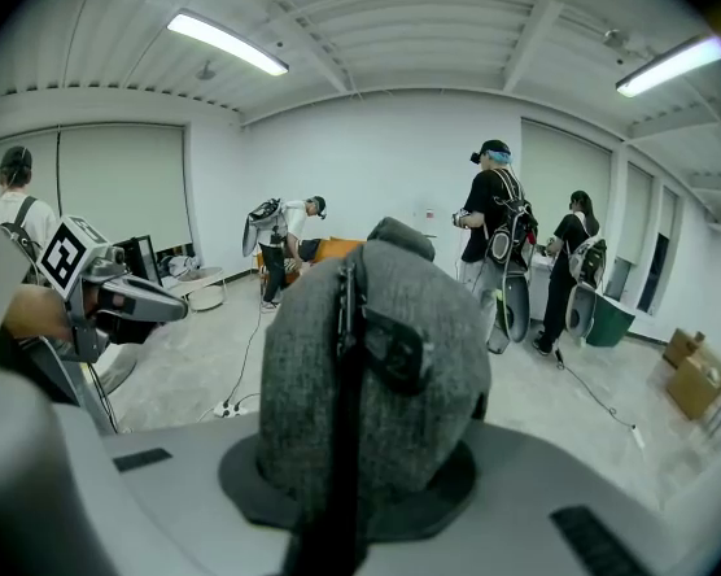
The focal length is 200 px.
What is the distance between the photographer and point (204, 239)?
2200mm

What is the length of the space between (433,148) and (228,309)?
2.799m

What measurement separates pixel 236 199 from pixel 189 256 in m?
1.049

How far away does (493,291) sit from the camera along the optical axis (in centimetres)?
111.3

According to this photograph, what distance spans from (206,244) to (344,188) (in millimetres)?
1968

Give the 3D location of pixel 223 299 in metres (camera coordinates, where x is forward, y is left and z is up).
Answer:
(2.064, 1.633, -0.112)

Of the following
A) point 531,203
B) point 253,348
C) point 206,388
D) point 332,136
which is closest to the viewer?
point 206,388

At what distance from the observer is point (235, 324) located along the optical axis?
1.668 meters

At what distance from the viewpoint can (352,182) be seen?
2166 mm

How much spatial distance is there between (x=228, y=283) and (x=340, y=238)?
180.6 cm

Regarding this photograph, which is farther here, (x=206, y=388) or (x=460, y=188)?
(x=460, y=188)

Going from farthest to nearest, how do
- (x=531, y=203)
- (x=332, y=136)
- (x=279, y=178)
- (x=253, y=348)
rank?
(x=279, y=178) → (x=332, y=136) → (x=531, y=203) → (x=253, y=348)

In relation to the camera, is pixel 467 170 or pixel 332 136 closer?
pixel 467 170

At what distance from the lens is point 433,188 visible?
6.326 ft

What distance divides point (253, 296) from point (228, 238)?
3.408 ft

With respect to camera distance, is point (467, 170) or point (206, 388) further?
point (467, 170)

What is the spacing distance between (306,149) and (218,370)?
2560mm

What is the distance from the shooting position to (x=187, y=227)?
81.99 inches

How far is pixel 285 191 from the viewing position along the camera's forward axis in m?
2.435

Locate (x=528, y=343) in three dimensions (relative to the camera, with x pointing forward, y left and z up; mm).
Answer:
(1460, -1579, -493)

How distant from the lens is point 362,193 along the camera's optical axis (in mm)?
2180

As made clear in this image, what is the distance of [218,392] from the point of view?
3.137 ft

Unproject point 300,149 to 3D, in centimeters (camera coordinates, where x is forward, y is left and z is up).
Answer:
(218.9, 76.3, 177.6)
